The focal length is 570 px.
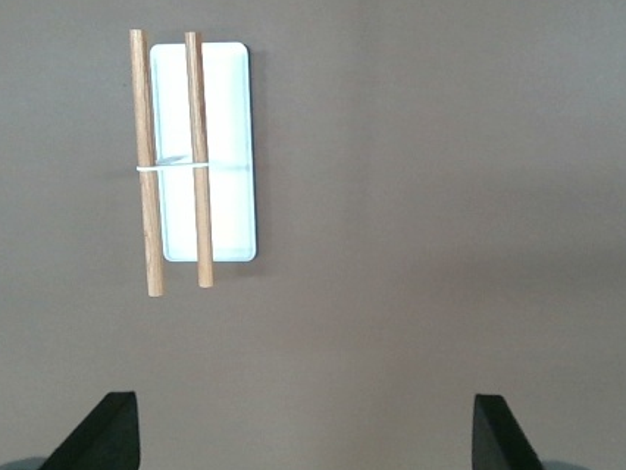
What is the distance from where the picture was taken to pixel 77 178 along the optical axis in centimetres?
66.3

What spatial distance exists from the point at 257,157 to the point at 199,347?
0.237 metres

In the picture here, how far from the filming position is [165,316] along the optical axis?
685 mm

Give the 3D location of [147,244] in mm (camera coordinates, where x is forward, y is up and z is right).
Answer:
(549, -9, -156)

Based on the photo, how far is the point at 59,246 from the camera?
0.681 meters

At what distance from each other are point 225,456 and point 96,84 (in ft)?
1.527

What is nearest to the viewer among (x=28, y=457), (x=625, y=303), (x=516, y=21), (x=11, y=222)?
(x=516, y=21)

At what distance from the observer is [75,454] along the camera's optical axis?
0.122 metres

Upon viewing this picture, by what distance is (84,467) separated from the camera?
12.4cm

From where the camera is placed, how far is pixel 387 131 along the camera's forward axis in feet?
2.029

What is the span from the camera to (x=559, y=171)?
60.9 cm

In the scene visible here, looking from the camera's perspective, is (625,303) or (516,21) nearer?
(516,21)

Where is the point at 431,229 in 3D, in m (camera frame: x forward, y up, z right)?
(0.635, 0.006, 0.133)

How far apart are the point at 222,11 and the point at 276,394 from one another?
443 millimetres

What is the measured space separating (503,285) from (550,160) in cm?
14.9

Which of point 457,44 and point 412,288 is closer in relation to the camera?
point 457,44

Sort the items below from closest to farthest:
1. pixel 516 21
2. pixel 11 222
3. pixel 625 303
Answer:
pixel 516 21, pixel 625 303, pixel 11 222

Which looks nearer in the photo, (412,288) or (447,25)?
(447,25)

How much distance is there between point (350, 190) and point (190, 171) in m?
0.182

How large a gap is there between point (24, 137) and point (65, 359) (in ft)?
0.879

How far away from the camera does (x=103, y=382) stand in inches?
27.92

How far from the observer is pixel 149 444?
2.362 ft

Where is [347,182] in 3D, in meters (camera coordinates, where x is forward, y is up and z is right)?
(0.633, 0.058, 0.039)
